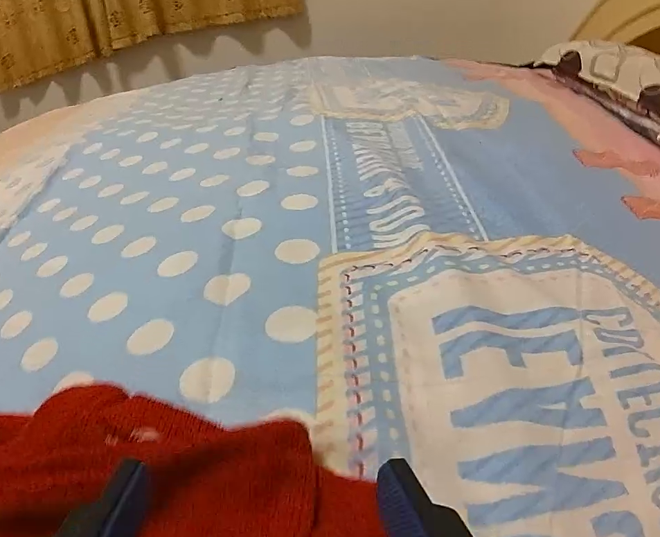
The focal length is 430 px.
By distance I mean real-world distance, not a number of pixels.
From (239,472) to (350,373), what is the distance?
0.086 metres

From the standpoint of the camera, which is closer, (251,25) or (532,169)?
(532,169)

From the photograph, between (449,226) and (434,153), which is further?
(434,153)

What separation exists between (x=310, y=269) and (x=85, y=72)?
2.031 m

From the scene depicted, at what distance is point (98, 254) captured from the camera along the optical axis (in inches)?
13.13

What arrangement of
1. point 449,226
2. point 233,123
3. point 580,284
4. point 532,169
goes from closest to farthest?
1. point 580,284
2. point 449,226
3. point 532,169
4. point 233,123

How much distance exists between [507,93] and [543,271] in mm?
555

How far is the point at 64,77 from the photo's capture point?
5.444 ft

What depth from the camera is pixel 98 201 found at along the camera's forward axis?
0.427 m

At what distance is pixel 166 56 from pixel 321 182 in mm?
1745

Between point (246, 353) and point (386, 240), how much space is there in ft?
0.461

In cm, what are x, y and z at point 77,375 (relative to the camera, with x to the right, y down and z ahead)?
(-15.5, 6.2, 22.4)

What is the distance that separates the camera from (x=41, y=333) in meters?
0.258

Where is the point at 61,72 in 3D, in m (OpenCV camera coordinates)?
(-1.225, -1.048, 1.641)

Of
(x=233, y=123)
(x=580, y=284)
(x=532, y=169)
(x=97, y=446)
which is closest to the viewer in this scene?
(x=97, y=446)

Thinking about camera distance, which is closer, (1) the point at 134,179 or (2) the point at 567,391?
(2) the point at 567,391

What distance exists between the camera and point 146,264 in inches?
12.28

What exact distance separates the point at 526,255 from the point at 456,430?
0.166 metres

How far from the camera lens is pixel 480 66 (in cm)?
95.5

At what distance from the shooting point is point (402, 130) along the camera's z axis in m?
0.505

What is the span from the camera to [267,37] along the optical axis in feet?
5.596

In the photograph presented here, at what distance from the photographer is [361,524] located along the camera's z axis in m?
0.143

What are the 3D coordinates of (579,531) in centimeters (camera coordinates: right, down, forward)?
(12.2, 10.9, 14.5)
